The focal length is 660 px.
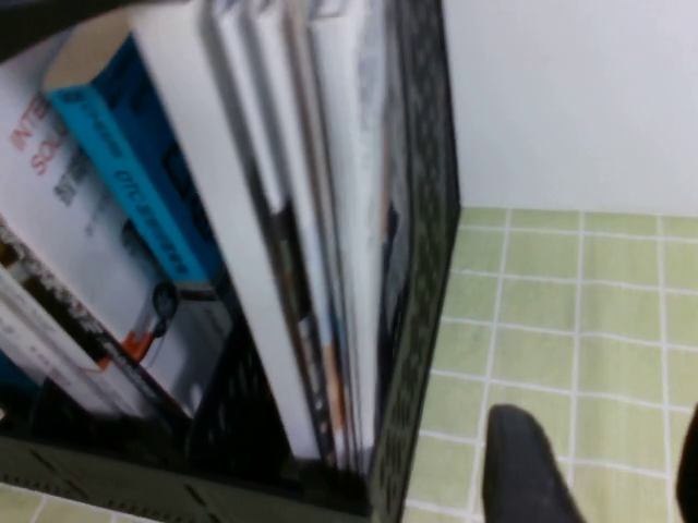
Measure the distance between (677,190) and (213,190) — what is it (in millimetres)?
376

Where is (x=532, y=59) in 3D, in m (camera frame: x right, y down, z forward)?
(0.112, -0.123, 0.386)

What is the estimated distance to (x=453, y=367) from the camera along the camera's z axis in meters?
0.41

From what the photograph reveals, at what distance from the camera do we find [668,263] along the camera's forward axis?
0.44m

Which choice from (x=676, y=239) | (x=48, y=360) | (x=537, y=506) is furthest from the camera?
(x=676, y=239)

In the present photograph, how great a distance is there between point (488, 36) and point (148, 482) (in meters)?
0.30

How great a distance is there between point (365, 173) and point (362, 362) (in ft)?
0.28

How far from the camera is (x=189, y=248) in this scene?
0.27 metres

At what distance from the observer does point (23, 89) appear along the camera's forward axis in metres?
0.20

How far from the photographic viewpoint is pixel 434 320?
42.9cm

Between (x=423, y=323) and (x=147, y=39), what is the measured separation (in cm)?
26.8

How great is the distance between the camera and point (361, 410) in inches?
10.60

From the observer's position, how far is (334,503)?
0.27 m

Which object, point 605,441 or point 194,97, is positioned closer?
point 194,97

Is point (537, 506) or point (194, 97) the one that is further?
point (194, 97)

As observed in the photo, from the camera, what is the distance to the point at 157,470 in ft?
0.95

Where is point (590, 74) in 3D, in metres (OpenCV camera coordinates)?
(0.146, -0.114, 0.387)

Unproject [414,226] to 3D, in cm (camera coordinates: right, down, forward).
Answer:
(3.8, -2.2, 33.2)

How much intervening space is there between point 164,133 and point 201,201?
38 millimetres

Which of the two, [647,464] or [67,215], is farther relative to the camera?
[647,464]

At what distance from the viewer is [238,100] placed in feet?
0.52

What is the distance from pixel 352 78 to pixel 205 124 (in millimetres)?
37

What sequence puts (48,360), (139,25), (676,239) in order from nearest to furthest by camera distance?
(139,25), (48,360), (676,239)
